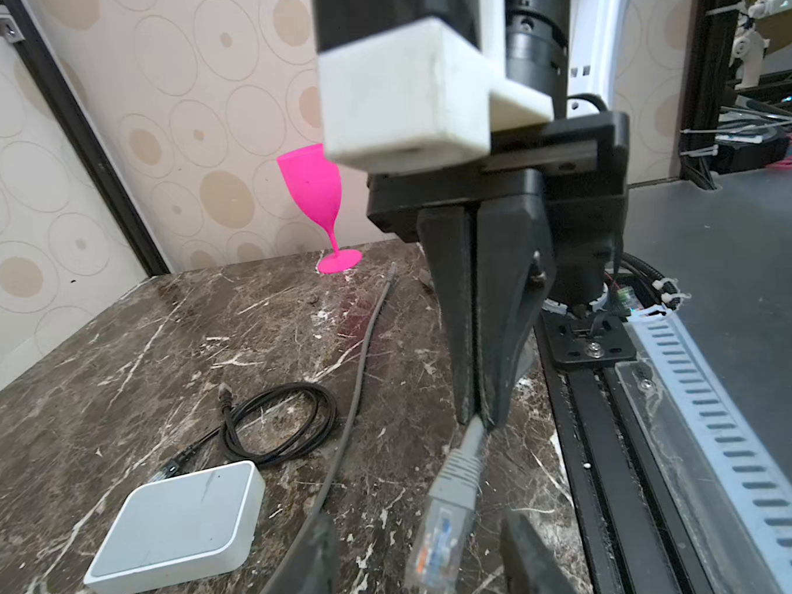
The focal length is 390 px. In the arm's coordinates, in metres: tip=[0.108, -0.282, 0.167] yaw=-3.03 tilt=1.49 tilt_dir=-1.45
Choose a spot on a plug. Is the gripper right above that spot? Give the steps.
Plug: at (437, 546)
Going straight down, the gripper lands at: (425, 563)
Error right in the image ≈ 0.002 m
Error up in the image ≈ 0.004 m
Image right, in the arm's axes = (cos(yaw), sin(yaw)) = (cos(-3.03), sin(-3.03)) = (-0.994, -0.111)
Image up, in the arm's axes = (-sin(yaw), cos(yaw)) = (0.111, -0.994)
Move = error right * image right + error up * image up = 0.002 * (-0.994, -0.111) + 0.004 * (0.111, -0.994) = (-0.002, -0.004) m
New position = tip + move = (0.108, -0.282) + (-0.002, -0.004) = (0.106, -0.286) m
Distance to move = sqrt((-0.002)^2 + (-0.004)^2) = 0.004 m
Lined up (within 0.02 m)? 0.004 < 0.02, so yes
